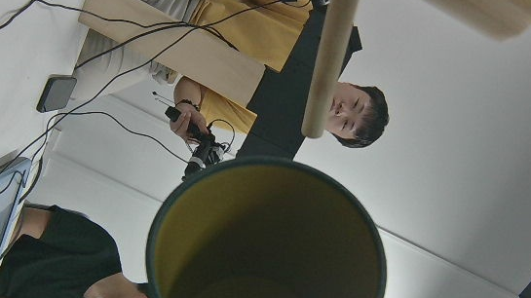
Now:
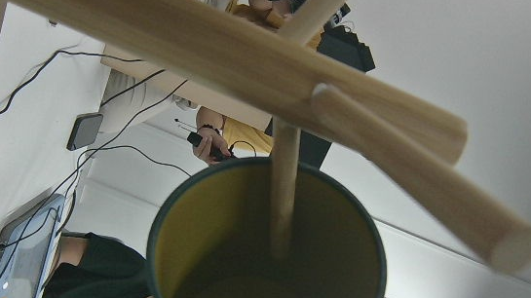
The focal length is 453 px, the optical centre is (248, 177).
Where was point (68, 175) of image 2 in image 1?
[36, 138]
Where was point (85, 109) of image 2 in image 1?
[58, 70]
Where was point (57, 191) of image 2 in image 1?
[24, 154]
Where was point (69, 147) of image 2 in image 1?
[39, 108]
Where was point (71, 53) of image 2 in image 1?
[48, 3]
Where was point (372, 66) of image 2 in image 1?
[360, 47]
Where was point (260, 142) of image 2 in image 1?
[238, 122]
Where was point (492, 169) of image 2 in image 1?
[459, 167]
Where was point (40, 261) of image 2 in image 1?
[1, 227]
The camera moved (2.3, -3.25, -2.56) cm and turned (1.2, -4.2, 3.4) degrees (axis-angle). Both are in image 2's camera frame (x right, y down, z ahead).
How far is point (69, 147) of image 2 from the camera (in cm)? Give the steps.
Same point in image 1: (39, 108)
Lens distortion: small
With the camera's turn undone = (39, 108) rotated by (-1.2, 4.2, -3.4) degrees = (75, 131)
Parallax in y = 131 - 147 = -16 px
Pixels from centre = 131 - 177 = -46 px
Depth = (focal length × move down - pixels from centre × move ahead) / parallax = (453 × (-3.25) - (-46) × (-2.56)) / (-16) = (-1472.25 - 117.76) / (-16) = -1590.01 / (-16) = 99.4 cm
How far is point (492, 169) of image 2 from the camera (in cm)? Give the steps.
Same point in image 1: (459, 167)
Lens distortion: small
With the camera's turn undone = (459, 167) rotated by (-1.2, 4.2, -3.4) degrees = (500, 162)
Parallax in x = 500 - 492 = 8 px, too small to triangulate
Estimated depth ≈ 240.6 cm
